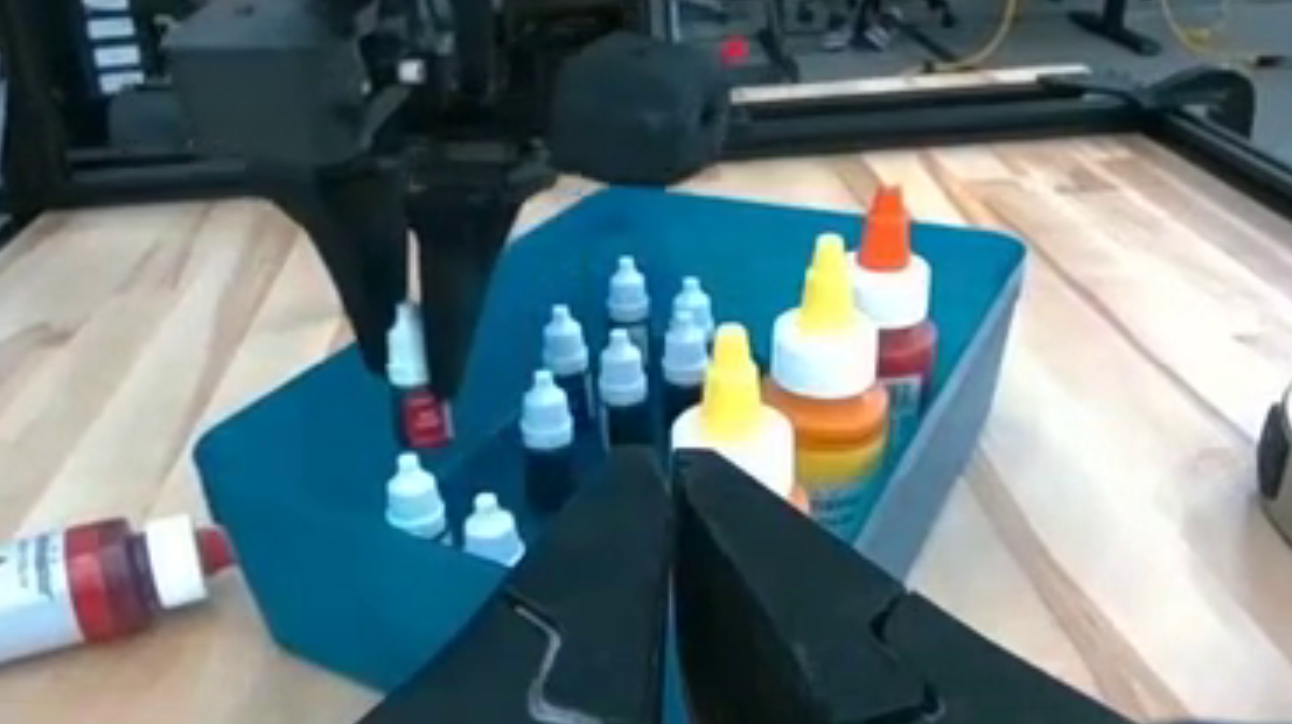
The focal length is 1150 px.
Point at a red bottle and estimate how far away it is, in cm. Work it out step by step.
Position in the image: (64, 589)
Opposite edges: (29, 540), (55, 648)
Span in the image = sqrt((55 - 29)^2 + (648 - 540)^2) = 111 px
Real span ≈ 3.3 cm
Depth = focal length * real span / span in the image = 1150 * 3.3 / 111 = 34.2 cm
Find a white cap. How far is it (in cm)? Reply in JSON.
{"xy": [414, 494], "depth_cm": 34.1}
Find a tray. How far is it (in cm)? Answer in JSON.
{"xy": [365, 596], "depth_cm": 30.0}
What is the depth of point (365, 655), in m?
0.312
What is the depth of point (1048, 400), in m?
0.443
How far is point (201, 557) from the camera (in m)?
0.348
